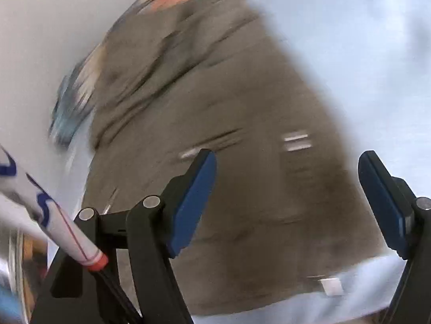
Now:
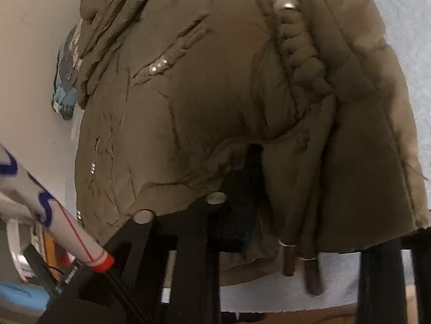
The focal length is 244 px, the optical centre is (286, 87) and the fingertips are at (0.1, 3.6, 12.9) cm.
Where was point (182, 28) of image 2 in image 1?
[212, 132]
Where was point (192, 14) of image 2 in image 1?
[221, 123]
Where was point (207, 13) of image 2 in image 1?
[235, 129]
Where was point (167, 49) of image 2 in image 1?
[199, 143]
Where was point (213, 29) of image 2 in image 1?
[240, 143]
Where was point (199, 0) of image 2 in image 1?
[227, 114]
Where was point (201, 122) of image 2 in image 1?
[230, 210]
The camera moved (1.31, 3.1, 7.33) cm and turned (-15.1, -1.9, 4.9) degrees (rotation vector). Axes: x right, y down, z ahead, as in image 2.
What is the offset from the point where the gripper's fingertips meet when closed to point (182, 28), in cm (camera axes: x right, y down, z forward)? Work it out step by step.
In image 1: (212, 132)
Lens distortion: too large to triangulate
Estimated depth ~ 16.3 cm
Right of the camera ~ -7.6 cm
Down from the camera ~ -4.3 cm
Offset = (right, down, depth) - fingertips = (-7.6, -4.3, 16.3) - (0.1, 3.6, 12.9) = (-7.7, -7.9, 3.4) cm
Between the fingers? no
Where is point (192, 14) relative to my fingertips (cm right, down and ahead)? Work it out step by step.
In image 1: (221, 123)
Lens distortion: too large to triangulate
Estimated depth ~ 15.9 cm
Right of the camera ~ -6.7 cm
Down from the camera ~ -5.2 cm
Offset = (right, down, depth) - fingertips = (-6.7, -5.2, 15.9) - (0.1, 3.6, 12.9) = (-6.8, -8.8, 3.0) cm
Between the fingers? no
